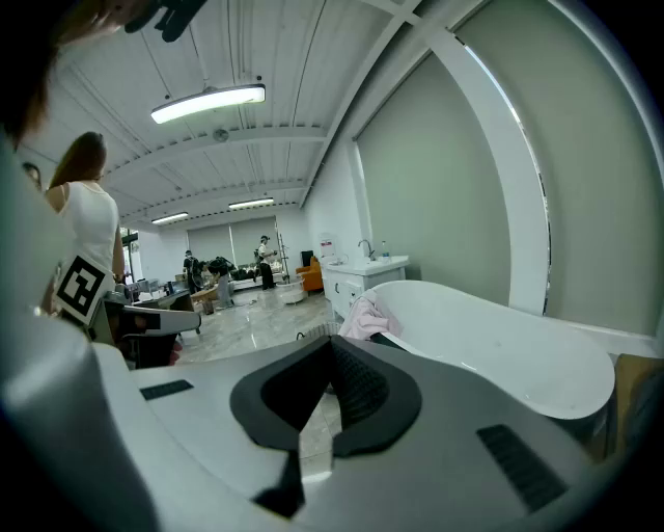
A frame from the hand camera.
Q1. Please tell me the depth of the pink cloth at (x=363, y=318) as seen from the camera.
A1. around 0.74m

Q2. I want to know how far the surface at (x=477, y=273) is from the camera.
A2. around 0.87m

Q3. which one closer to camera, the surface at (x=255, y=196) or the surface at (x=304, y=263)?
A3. the surface at (x=255, y=196)

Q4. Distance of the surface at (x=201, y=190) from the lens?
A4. around 2.97m

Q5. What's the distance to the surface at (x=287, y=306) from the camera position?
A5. around 3.02m

